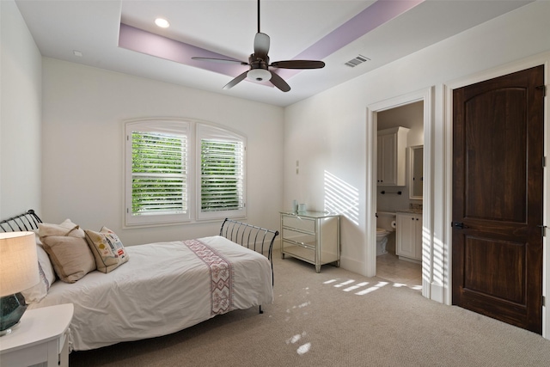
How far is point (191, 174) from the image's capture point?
4410 millimetres

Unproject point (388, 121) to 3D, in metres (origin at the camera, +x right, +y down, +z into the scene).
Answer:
(2.38, -1.29, 5.54)

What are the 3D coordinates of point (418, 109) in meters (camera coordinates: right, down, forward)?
(2.77, -1.43, 5.12)

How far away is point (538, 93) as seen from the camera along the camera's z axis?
7.76ft

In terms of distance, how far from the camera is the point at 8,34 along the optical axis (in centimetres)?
217

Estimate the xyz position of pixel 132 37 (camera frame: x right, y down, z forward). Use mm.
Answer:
(-1672, -1717, 3115)

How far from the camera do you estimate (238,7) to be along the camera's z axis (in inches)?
105

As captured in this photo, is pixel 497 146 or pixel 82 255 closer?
pixel 82 255

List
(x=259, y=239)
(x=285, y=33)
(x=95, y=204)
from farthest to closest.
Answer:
(x=259, y=239), (x=95, y=204), (x=285, y=33)

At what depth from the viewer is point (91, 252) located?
7.54 feet

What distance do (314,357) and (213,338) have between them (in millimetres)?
898

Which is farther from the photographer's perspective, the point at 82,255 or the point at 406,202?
the point at 406,202

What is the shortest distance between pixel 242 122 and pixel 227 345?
3750 mm

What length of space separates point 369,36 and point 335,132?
5.62ft

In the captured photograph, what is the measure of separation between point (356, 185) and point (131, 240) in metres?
3.47

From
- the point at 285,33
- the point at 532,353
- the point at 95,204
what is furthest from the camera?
the point at 95,204

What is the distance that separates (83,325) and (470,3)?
409 cm

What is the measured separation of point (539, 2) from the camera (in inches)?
91.2

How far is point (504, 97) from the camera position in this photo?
259 cm

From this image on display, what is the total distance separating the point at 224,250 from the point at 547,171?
3096 millimetres

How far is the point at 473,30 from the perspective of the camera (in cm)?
274

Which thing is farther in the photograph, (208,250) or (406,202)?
(406,202)

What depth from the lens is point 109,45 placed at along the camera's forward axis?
306cm
